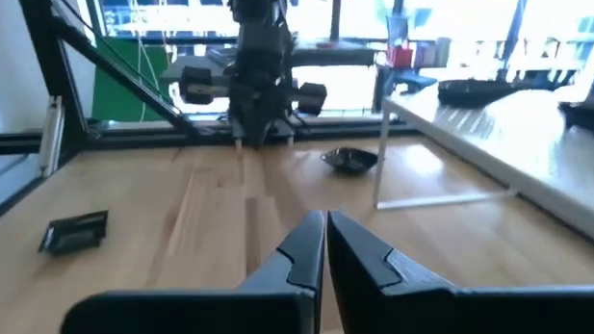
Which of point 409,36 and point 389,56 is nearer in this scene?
point 389,56

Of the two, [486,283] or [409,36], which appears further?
[409,36]

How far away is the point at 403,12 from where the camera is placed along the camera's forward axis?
3.295m

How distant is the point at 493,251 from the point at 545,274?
5.0 centimetres

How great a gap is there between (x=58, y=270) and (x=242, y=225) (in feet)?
0.644

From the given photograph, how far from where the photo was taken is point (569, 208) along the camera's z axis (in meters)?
0.164

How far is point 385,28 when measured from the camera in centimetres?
332.9

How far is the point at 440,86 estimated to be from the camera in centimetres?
34.5

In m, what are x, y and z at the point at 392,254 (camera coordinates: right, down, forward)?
(0.022, 0.020, 0.071)

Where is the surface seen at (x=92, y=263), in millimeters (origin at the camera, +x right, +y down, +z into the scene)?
(-218, 103, 329)

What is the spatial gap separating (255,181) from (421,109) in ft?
0.922

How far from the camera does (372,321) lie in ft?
0.205

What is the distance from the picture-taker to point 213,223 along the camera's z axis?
400 millimetres

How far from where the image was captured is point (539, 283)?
0.315 meters

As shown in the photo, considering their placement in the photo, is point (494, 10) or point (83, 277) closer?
point (83, 277)

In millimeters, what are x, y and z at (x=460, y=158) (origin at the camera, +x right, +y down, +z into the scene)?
(321, -17, 606)

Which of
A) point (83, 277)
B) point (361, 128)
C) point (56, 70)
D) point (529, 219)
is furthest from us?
point (361, 128)

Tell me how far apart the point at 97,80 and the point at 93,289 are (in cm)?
317.7

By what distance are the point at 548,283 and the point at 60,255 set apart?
0.519 metres

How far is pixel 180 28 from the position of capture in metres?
3.107

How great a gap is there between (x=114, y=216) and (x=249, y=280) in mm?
423

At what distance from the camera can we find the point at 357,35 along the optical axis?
333.7 cm

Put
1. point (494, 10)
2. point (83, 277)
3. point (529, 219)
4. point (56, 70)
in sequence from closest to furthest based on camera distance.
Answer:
1. point (83, 277)
2. point (529, 219)
3. point (56, 70)
4. point (494, 10)
